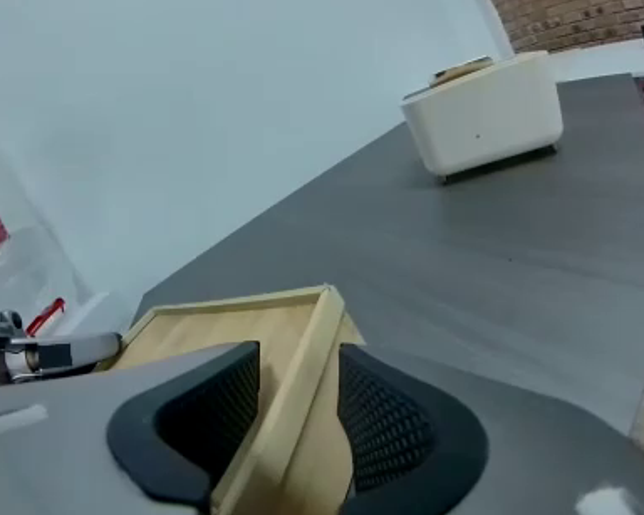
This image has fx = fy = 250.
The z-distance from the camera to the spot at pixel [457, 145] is 0.289 m.
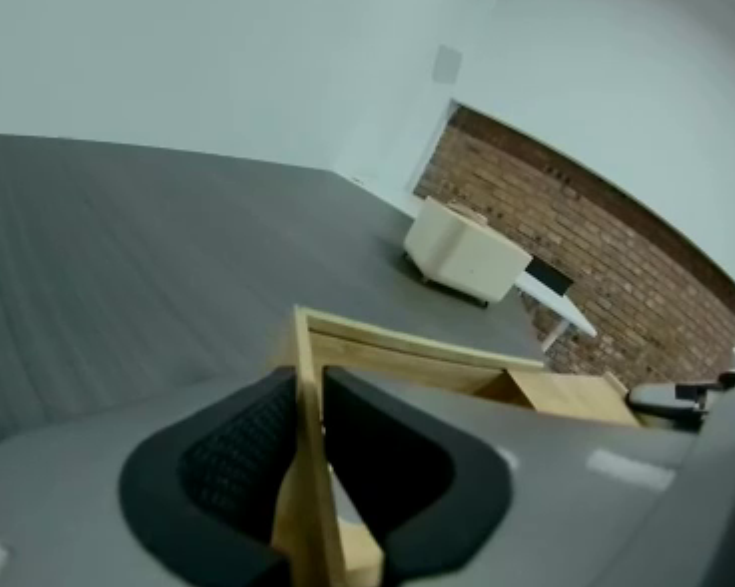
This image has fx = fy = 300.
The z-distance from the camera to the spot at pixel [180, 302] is 0.211 m.
